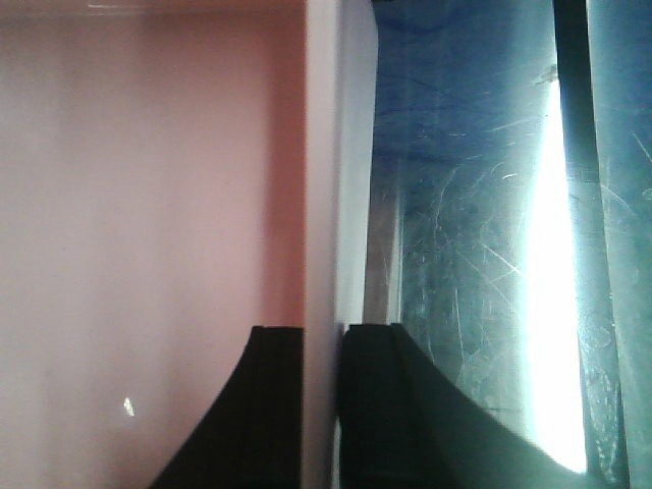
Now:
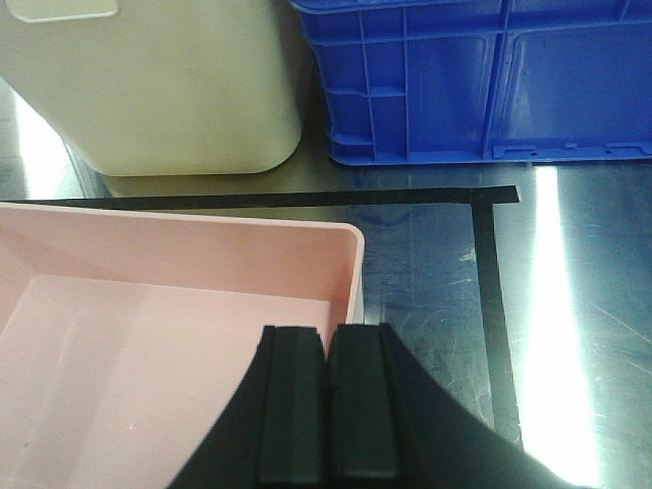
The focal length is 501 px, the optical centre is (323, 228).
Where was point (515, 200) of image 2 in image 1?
out of view
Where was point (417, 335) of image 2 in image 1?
[466, 201]
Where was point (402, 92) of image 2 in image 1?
out of view
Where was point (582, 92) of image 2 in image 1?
out of view
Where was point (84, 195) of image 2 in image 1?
out of view
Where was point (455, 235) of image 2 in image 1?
[527, 45]
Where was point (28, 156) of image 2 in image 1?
out of view
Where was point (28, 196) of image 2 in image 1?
out of view
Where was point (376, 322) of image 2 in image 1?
[406, 184]
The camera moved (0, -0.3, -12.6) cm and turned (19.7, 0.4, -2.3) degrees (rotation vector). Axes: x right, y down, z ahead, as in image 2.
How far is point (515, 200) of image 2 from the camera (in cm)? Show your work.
Same point in image 1: out of view, so can't triangulate
Estimated depth ~ 42.4 cm
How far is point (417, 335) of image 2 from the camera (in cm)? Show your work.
Same point in image 1: (466, 201)
Lens distortion: small
Corrected for the turn = (466, 201) rotated by (-19.7, -0.4, 2.3) degrees = (466, 383)
Disparity in x = 466 - 417 = 49 px
Pixels from centre = 466 - 323 = 143 px
Depth = (focal length * move right - pixels from centre * move ahead) / disparity = (501 * 0 - 143 * (-12.6)) / 49 = (0 - (-1801.8)) / 49 = 1801.8 / 49 = 36.8 cm
